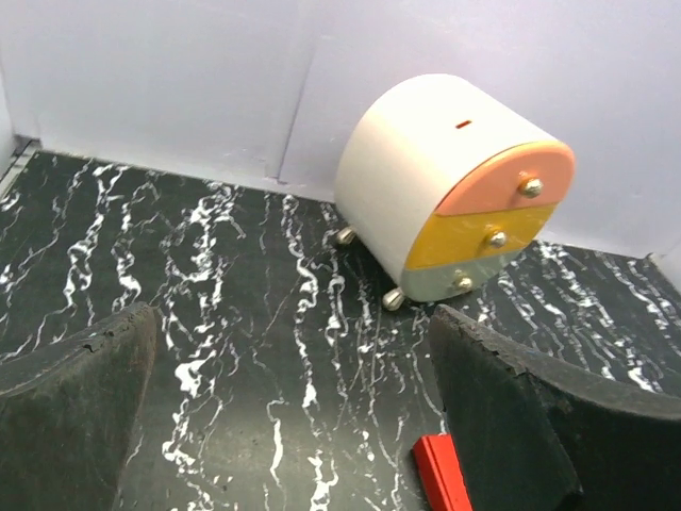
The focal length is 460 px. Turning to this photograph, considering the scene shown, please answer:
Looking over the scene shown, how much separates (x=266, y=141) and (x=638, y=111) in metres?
0.57

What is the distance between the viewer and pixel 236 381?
459 millimetres

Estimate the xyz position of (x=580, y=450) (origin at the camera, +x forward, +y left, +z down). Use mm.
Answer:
(74, -37, 30)

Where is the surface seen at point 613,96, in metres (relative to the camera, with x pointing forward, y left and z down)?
(0.719, -0.404, -0.236)

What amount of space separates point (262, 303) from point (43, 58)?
1.435 ft

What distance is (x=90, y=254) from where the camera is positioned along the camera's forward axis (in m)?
0.52

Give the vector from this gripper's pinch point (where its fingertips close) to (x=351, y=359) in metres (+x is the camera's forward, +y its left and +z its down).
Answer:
(0.381, -0.028, 0.100)

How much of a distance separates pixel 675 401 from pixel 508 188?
44.9 cm

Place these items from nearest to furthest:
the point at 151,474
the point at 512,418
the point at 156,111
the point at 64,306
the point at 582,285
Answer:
1. the point at 512,418
2. the point at 151,474
3. the point at 64,306
4. the point at 156,111
5. the point at 582,285

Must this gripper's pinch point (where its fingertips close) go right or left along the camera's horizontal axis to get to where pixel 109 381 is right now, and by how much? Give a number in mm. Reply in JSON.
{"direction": "left", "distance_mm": 41}

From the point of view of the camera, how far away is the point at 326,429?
453 millimetres

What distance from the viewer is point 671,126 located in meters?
0.77

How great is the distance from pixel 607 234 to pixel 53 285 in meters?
0.93

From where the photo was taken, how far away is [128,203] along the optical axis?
599 mm

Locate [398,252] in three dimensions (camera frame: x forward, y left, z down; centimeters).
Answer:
(52.8, -6.4, -0.3)

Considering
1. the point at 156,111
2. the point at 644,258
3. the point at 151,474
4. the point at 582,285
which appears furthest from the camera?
the point at 644,258

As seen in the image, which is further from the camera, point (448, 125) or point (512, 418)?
point (448, 125)

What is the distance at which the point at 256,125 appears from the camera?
2.215ft

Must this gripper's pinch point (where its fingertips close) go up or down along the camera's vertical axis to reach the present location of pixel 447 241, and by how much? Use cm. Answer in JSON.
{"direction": "up", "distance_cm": 3.5}

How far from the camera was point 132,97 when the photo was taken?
62.2 cm

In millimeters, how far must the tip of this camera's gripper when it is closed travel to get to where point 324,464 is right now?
330

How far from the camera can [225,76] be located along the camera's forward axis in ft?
2.04

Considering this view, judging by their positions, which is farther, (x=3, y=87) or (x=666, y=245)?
(x=666, y=245)

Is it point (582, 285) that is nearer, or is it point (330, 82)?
point (330, 82)

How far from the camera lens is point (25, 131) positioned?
63.0 cm

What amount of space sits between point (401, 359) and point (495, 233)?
0.18m

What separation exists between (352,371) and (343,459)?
10.4 centimetres
